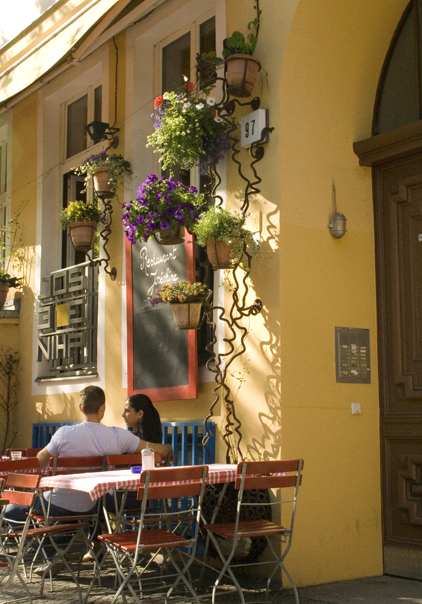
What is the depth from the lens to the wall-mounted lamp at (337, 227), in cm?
585.9
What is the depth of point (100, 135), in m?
8.070
